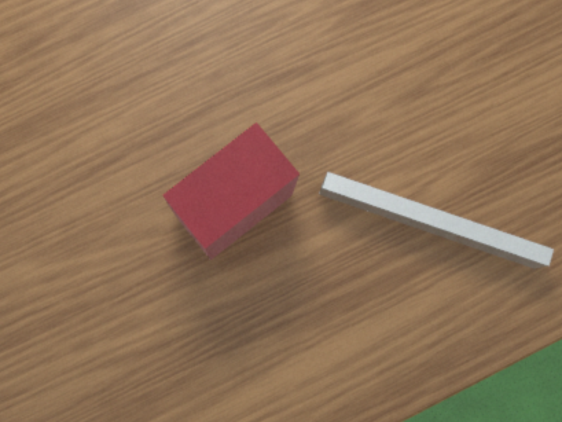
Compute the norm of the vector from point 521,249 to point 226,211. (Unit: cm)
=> 20.2 centimeters.
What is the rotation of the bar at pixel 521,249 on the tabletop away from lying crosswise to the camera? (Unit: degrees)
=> 19 deg.
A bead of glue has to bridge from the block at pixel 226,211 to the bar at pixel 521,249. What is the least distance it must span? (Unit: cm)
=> 1.9 centimeters.
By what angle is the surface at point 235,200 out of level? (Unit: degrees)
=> 0 deg.
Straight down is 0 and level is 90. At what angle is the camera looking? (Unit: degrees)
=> 11 deg.
